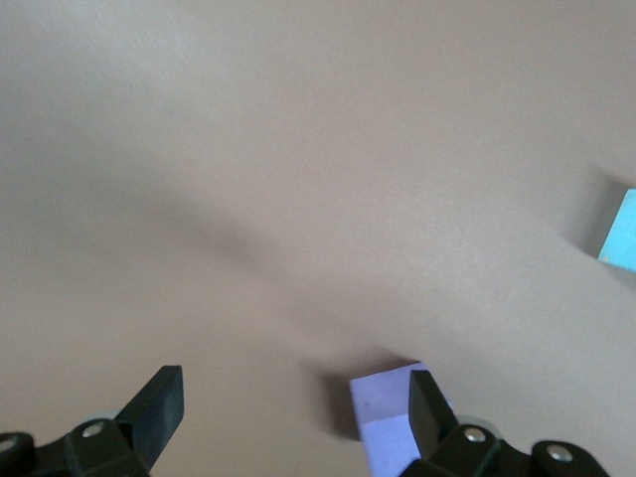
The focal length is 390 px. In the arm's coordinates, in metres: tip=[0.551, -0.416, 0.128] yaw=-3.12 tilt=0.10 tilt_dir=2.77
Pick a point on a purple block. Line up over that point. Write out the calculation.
Purple block: pixel (381, 395)
Going straight down, the gripper lands at: (291, 302)
Gap right in the picture ~ 0.063 m
Gap up in the picture ~ -0.065 m
Picture right, in the arm's axes = (cos(yaw), sin(yaw)) = (cos(-3.12), sin(-3.12)) = (-1.000, -0.022)
Picture up, in the arm's axes = (-sin(yaw), cos(yaw)) = (0.022, -1.000)
Move = gap right * picture right + gap up * picture up = 0.063 * (-1.000, -0.022) + (-0.065) * (0.022, -1.000) = (-0.064, 0.064) m
New position = tip + move = (0.551, -0.416) + (-0.064, 0.064) = (0.487, -0.352) m
Distance to move = sqrt((-0.064)**2 + 0.064**2) = 0.091 m
Lined up before the move (within 0.02 m)? 0.091 >= 0.02, so no
